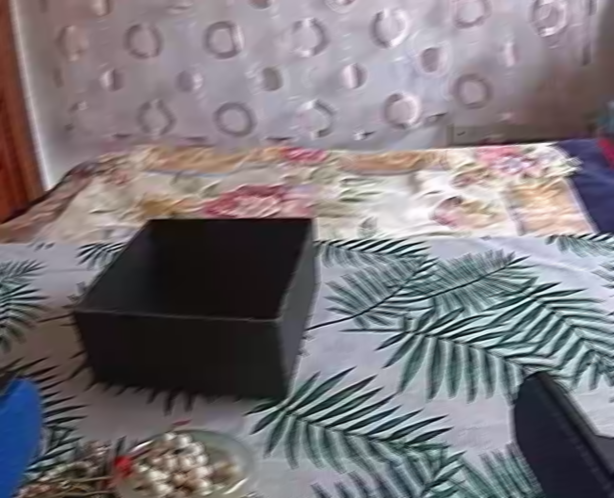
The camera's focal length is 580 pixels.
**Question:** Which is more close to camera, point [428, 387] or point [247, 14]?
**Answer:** point [428, 387]

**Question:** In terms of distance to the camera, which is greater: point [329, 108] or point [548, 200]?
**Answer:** point [329, 108]

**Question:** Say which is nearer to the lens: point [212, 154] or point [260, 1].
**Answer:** point [212, 154]

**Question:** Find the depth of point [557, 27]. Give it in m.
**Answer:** 1.94

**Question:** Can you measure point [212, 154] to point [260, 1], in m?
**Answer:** 0.80

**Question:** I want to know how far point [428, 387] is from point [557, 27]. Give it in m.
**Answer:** 2.05

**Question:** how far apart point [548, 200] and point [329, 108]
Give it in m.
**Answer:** 1.18

